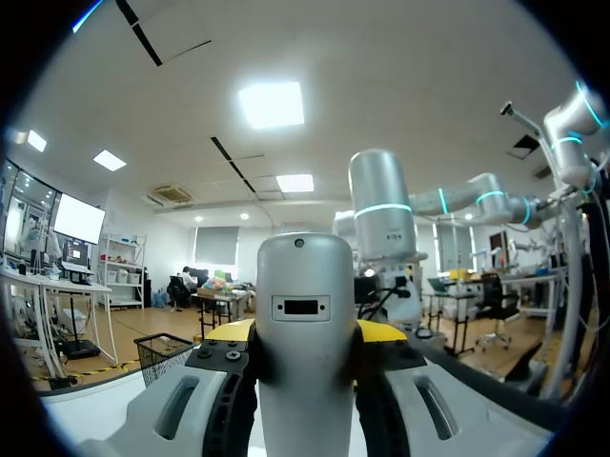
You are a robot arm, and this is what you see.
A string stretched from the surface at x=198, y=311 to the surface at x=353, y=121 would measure 5.06 m.
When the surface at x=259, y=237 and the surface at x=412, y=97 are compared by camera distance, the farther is the surface at x=259, y=237.
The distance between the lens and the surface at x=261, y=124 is 1.93 m.
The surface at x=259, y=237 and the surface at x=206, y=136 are 3.66 m apart.
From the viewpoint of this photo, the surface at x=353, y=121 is 2.02 m away.
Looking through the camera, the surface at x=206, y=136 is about 2.10 m away.
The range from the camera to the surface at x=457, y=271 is 3.76 m.
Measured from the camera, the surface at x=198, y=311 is 4.20 m away.
